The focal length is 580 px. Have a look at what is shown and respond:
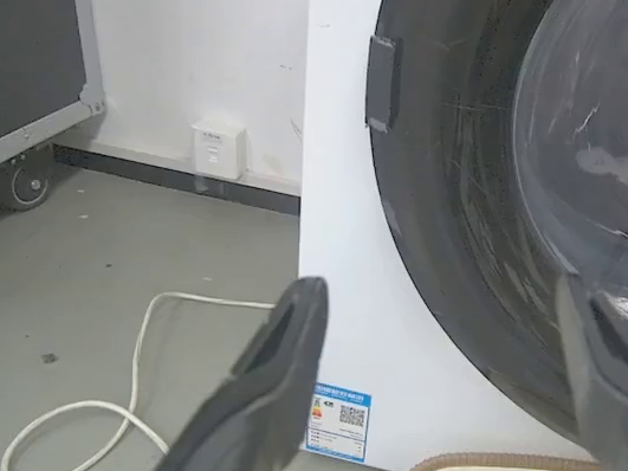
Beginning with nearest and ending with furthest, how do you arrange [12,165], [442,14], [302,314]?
1. [302,314]
2. [442,14]
3. [12,165]

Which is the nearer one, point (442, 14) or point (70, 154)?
point (442, 14)

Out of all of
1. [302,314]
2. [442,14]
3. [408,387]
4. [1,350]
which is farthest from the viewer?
[1,350]

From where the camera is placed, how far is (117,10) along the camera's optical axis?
1.150 m

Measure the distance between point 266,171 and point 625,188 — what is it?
851mm

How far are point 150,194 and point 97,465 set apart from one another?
2.201ft

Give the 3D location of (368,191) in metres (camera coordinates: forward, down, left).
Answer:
(0.479, -0.035, -0.044)

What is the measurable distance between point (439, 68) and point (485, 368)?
25.0 centimetres

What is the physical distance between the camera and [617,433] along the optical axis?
6.3 cm

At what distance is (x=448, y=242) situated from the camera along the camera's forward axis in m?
0.444

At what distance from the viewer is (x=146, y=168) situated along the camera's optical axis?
1.303m

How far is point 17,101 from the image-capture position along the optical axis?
105.6 centimetres

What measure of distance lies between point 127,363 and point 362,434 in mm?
375

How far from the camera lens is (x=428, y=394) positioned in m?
0.568

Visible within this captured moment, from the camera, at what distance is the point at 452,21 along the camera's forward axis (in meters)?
0.374

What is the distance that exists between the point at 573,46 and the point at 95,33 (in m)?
1.013

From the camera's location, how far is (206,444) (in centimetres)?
7.3

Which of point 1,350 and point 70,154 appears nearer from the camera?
point 1,350

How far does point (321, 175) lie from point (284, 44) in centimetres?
64.3

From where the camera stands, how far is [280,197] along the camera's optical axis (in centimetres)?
121.9

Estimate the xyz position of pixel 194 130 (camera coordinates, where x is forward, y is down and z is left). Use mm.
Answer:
(1195, -197, 221)

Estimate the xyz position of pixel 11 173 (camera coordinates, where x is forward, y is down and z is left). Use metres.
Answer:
(1.152, -0.106, 0.518)

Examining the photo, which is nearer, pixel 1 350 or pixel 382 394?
pixel 382 394
